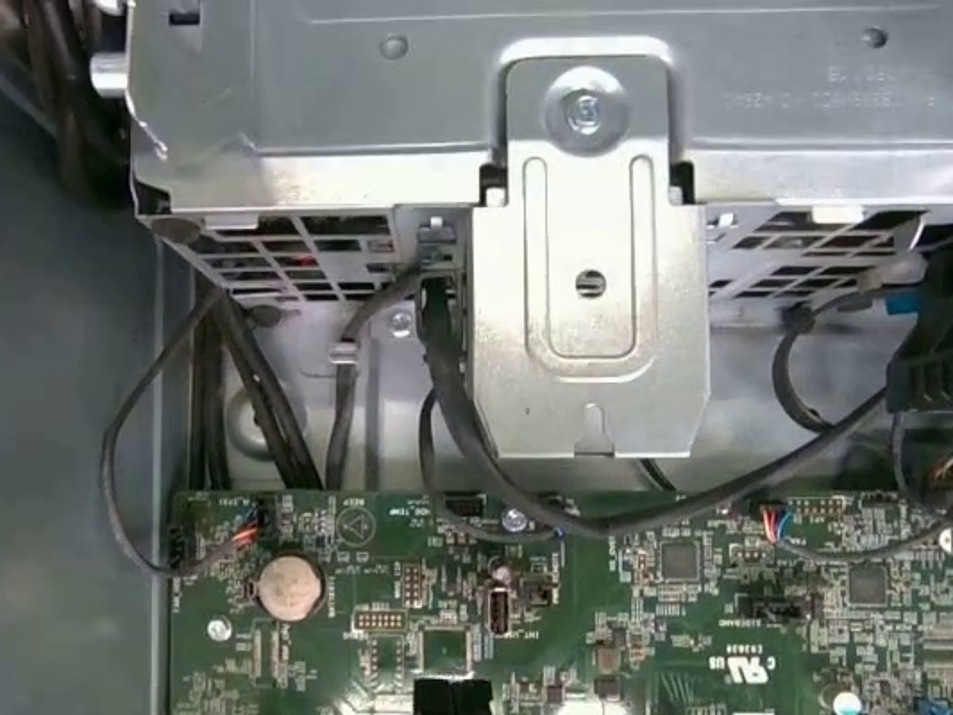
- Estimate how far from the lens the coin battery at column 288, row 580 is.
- Approximately 8.7 inches
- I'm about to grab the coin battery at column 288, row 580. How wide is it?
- Approximately 0.8 inches
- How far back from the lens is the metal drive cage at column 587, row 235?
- Approximately 5.7 inches
